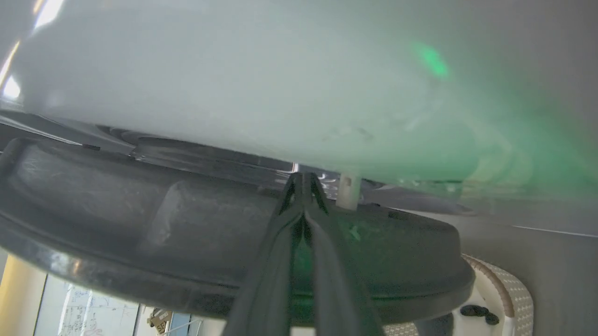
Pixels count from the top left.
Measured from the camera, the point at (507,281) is 30.9 cm away.
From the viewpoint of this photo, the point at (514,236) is 39.7 cm away.
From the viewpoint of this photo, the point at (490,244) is 40.3 cm away.
